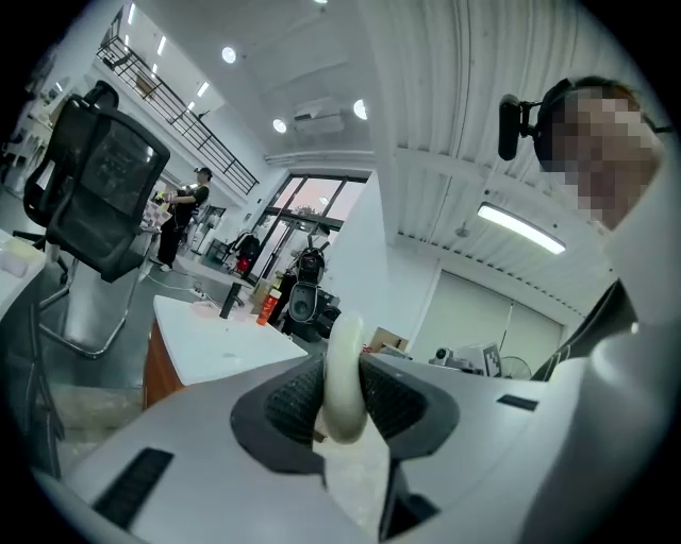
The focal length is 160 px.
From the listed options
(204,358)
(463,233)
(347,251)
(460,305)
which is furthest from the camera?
(347,251)

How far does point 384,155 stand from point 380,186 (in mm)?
503

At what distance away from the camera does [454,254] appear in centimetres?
280.0

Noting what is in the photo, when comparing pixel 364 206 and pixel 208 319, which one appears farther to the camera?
pixel 364 206

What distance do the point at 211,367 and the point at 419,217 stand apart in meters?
2.991

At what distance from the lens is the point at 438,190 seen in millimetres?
1787

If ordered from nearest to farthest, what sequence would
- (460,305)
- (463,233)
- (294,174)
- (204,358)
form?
1. (204,358)
2. (463,233)
3. (460,305)
4. (294,174)

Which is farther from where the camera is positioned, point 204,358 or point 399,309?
point 399,309

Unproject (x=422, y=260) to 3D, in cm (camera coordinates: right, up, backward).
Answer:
(168.4, 24.7, -301.8)

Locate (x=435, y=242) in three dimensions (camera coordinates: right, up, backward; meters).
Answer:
(1.904, 0.602, -2.871)

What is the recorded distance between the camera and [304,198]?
5.138 m

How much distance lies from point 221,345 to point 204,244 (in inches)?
256.61

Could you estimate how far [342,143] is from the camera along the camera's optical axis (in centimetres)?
449.6

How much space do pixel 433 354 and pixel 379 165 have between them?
10.325 feet

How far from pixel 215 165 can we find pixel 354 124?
5010 mm

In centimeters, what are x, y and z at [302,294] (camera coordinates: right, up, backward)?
(-45.1, -26.8, -191.9)

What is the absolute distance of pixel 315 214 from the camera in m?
4.696

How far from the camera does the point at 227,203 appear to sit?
19.466 feet

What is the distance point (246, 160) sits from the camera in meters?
5.194

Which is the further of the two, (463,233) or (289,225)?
(289,225)

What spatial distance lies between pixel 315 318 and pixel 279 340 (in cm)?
159.4

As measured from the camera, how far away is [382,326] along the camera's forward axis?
2.872 meters

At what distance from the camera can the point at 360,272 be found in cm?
334.5
